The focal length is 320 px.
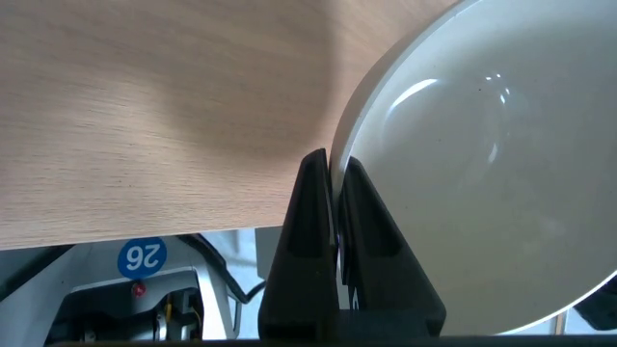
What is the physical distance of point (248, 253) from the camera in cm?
111.7

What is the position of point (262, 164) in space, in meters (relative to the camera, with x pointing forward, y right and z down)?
(0.178, -0.025, -0.008)

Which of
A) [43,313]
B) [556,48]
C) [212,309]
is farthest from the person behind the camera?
[212,309]

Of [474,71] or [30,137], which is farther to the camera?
[474,71]

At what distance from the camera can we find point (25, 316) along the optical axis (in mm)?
542

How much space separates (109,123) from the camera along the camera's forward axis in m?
0.122

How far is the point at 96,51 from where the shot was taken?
0.118 meters

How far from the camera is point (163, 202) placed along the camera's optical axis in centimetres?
14.0

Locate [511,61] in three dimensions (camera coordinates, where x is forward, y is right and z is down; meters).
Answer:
(0.157, 0.104, -0.059)

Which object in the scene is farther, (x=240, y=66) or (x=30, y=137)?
(x=240, y=66)

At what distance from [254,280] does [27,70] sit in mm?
1138

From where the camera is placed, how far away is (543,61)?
0.153m

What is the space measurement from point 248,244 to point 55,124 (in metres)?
1.037

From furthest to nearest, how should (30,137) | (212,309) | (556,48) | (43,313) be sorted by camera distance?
(212,309), (43,313), (556,48), (30,137)

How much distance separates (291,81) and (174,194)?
3.76 inches

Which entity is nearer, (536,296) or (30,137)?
(30,137)

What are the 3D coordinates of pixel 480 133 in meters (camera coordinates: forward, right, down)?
(0.182, 0.102, -0.026)

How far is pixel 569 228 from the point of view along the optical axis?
0.554 feet

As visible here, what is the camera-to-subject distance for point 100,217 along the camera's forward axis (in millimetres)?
123

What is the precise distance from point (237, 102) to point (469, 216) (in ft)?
0.489

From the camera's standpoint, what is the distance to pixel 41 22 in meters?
0.106

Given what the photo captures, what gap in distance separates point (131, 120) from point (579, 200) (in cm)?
22.6

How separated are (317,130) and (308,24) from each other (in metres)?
0.067
